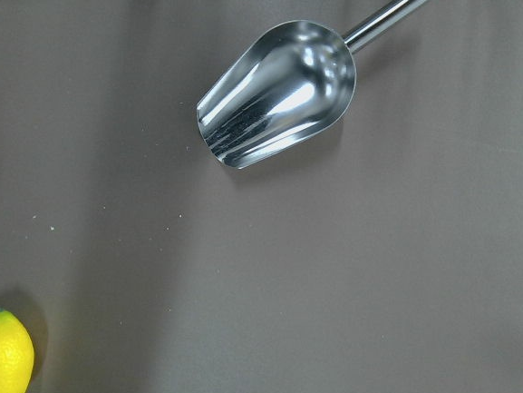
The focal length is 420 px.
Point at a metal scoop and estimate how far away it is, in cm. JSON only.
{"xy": [289, 86], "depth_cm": 36.9}
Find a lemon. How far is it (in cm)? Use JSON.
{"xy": [4, 348], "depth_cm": 33.9}
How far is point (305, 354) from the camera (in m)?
0.389
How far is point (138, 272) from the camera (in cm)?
38.7
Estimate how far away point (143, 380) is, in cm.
38.4
